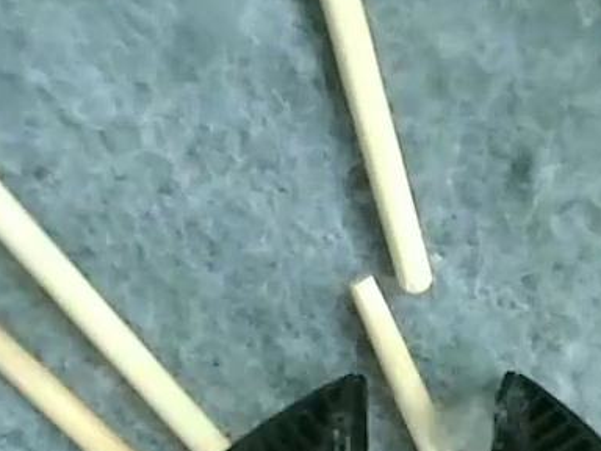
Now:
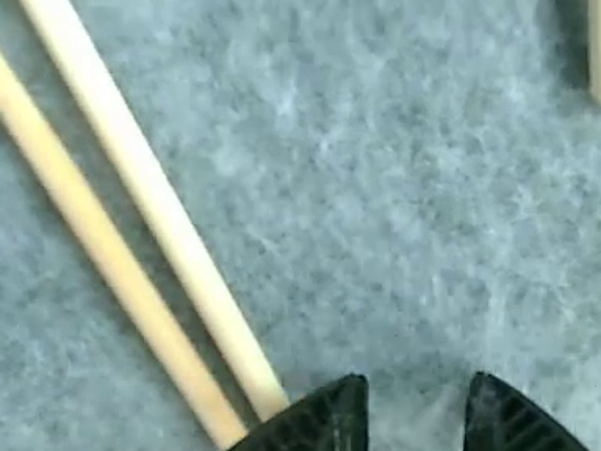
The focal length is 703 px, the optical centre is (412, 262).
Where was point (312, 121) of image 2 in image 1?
[168, 331]
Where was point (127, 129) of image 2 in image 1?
[9, 361]
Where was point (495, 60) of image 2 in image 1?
[317, 261]
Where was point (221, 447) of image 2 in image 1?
out of view
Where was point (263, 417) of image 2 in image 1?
out of view
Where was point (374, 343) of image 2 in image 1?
out of view
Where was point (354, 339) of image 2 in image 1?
out of view
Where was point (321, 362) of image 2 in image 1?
out of view
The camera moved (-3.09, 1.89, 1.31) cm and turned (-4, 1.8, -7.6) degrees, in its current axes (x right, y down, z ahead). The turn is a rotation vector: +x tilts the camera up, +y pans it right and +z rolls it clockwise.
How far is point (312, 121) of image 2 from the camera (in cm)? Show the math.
In image 1: (168, 331)
Lens distortion: small
Without the rotation = (168, 331) rotated by (4, -1.8, 7.6) degrees = (140, 248)
Disparity in x = 140 − 312 = -172 px
Pixels from centre = 140 − 412 = -272 px
Depth = (focal length × move right − pixels from centre × move ahead) / disparity = (703 × (-3.09) − (-272) × 1.31) / (-172) = (-2172.27 − (-356.32)) / (-172) = -1815.95 / (-172) = 10.6 cm
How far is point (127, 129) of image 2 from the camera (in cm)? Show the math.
In image 1: (9, 361)
Lens distortion: small
Without the rotation = (9, 361) rotated by (4, -1.8, 7.6) degrees = (-25, 257)
Disparity in x = -25 − 127 = -152 px
Pixels from centre = -25 − 412 = -437 px
Depth = (focal length × move right − pixels from centre × move ahead) / disparity = (703 × (-3.09) − (-437) × 1.31) / (-152) = (-2172.27 − (-572.47)) / (-152) = -1599.8 / (-152) = 10.5 cm
